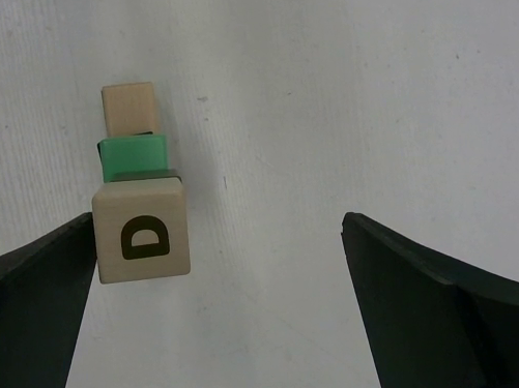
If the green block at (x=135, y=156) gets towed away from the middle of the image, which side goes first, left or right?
Left.
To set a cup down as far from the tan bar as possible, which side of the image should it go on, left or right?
Right.
